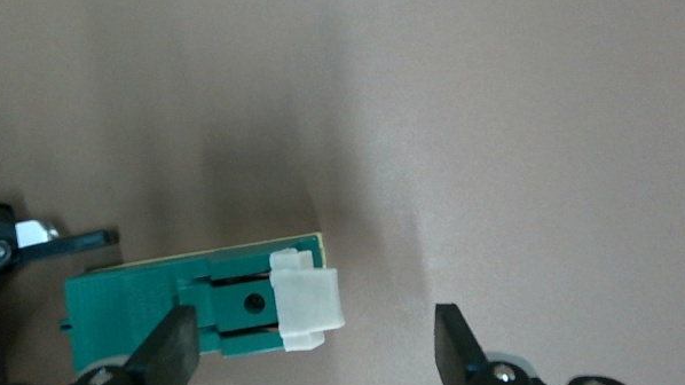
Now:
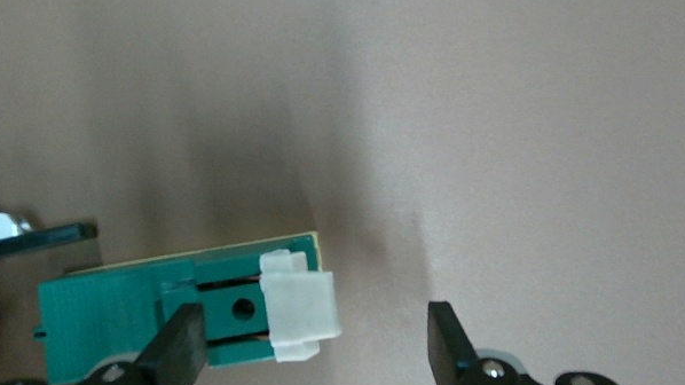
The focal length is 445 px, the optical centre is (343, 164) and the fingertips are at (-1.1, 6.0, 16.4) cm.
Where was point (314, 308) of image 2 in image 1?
[320, 301]
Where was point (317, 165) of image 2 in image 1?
[321, 171]
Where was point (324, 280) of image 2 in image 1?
[329, 276]
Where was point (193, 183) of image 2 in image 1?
[204, 186]
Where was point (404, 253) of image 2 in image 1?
[403, 253]
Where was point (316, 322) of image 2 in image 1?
[322, 314]
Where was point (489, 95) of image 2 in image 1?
[484, 104]
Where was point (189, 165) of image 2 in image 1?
[201, 169]
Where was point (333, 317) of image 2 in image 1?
[338, 310]
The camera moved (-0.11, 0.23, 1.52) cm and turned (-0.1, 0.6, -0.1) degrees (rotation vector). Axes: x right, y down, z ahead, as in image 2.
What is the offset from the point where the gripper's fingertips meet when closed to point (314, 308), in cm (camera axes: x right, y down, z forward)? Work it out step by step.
Same point in image 1: (320, 301)
Lens distortion: small
Without the rotation = (320, 301) rotated by (0.1, -0.6, 0.1) degrees = (315, 300)
Disparity in y = 300 - 308 = -8 px, too small to triangulate
Depth by eye ≈ 15.8 cm
Right of the camera = (x - centre x) * depth / focal length = (314 - 343) * 15.8 / 445 = -1.0 cm
Down from the camera = (y - centre y) * depth / focal length = (308 - 164) * 15.8 / 445 = 5.1 cm
Offset = (right, down, depth) - fingertips = (-1.0, 5.1, 15.8) - (-1.1, 6.0, 16.4) = (0.1, -0.9, -0.6) cm
Would the fingertips close on that exact spot? yes
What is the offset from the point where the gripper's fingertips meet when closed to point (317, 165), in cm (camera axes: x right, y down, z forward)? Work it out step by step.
Same point in image 1: (321, 171)
Lens distortion: small
Without the rotation = (321, 171) rotated by (0.1, -0.6, 0.1) degrees = (316, 170)
Disparity in y = 170 - 165 = 5 px, too small to triangulate
Depth by eye ≈ 22.2 cm
Right of the camera = (x - centre x) * depth / focal length = (317 - 343) * 22.2 / 445 = -1.3 cm
Down from the camera = (y - centre y) * depth / focal length = (165 - 164) * 22.2 / 445 = 0.0 cm
Offset = (right, down, depth) - fingertips = (-1.3, 0.0, 22.2) - (-1.1, 6.0, 16.4) = (-0.2, -6.0, 5.8) cm
Would the fingertips close on that exact spot? no
